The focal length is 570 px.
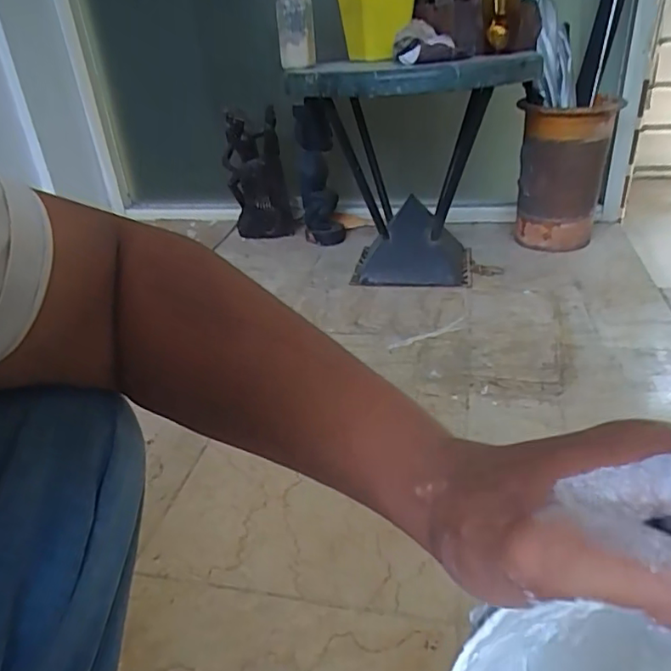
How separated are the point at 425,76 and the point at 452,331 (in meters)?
0.471

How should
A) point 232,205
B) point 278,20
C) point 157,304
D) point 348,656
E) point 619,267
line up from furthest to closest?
point 232,205, point 619,267, point 278,20, point 348,656, point 157,304

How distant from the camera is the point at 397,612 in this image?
2.082ft

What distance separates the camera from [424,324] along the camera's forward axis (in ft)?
4.044

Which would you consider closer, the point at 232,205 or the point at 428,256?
the point at 428,256

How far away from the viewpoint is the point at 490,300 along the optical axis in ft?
4.173

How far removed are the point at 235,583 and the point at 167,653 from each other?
10.3 centimetres

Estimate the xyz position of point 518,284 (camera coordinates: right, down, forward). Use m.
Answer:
(0.415, -0.115, 1.290)

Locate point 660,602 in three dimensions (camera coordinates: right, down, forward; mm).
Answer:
(83, 68, 145)

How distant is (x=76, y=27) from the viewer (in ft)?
4.959

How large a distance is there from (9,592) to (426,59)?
0.935 meters

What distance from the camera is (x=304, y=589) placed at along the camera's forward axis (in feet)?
2.199

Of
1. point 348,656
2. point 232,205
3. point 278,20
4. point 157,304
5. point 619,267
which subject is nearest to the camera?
point 157,304

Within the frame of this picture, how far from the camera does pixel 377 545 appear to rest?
71.2 cm

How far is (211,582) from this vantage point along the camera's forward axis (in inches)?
27.04

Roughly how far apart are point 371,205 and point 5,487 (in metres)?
1.082

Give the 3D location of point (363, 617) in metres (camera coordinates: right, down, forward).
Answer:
(0.031, 0.314, 0.634)

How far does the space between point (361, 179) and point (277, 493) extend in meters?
0.715

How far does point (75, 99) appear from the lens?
64.16 inches

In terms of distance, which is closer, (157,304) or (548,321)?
(157,304)

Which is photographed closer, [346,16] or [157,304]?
[157,304]

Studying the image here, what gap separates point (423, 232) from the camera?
131.8 centimetres

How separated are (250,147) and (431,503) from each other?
1.406 metres
